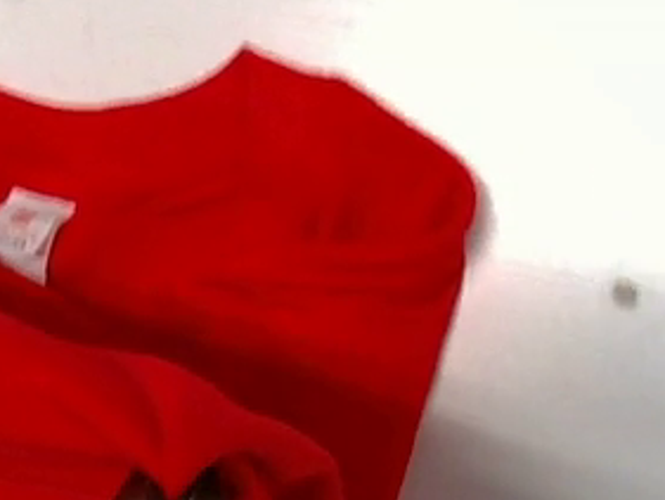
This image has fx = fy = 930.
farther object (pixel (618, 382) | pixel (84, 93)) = pixel (84, 93)
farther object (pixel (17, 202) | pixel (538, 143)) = pixel (17, 202)
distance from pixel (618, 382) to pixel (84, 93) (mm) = 176
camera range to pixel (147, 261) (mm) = 273
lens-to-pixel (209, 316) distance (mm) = 266
